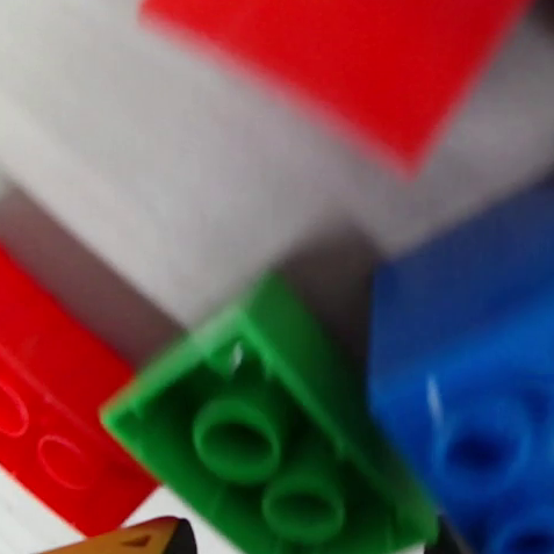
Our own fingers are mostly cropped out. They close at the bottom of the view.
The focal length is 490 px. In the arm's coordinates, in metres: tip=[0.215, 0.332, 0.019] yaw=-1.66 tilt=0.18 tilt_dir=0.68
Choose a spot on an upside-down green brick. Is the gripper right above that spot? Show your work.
Upside-down green brick: pixel (270, 452)
Spot straight below the gripper: (330, 542)
Error right in the picture ≈ -0.007 m
Error up in the picture ≈ 0.033 m
Picture right, in the arm's axes = (cos(yaw), sin(yaw)) = (cos(-1.66), sin(-1.66)) = (-0.089, -0.996)
Picture up, in the arm's axes = (-sin(yaw), cos(yaw)) = (0.996, -0.089)
Move = error right * picture right + error up * picture up = -0.007 * (-0.089, -0.996) + 0.033 * (0.996, -0.089) = (0.033, 0.004) m
Goal = tip + move = (0.215, 0.332) + (0.033, 0.004) = (0.248, 0.336) m
Length of the move = sqrt(0.033^2 + 0.004^2) = 0.033 m
Lined up (within 0.02 m)? 0.033 >= 0.02, so no
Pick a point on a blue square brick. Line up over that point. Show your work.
Blue square brick: pixel (531, 405)
Spot straight below the gripper: (330, 542)
Error right in the picture ≈ 0.021 m
Error up in the picture ≈ 0.054 m
Picture right, in the arm's axes = (cos(yaw), sin(yaw)) = (cos(-1.66), sin(-1.66)) = (-0.089, -0.996)
Picture up, in the arm's axes = (-sin(yaw), cos(yaw)) = (0.996, -0.089)
Move = error right * picture right + error up * picture up = 0.021 * (-0.089, -0.996) + 0.054 * (0.996, -0.089) = (0.052, -0.026) m
Goal = tip + move = (0.215, 0.332) + (0.052, -0.026) = (0.267, 0.306) m
Length of the move = sqrt(0.052^2 + (-0.026)^2) = 0.058 m
Lined up already (within 0.02 m)? 0.058 >= 0.02, so no
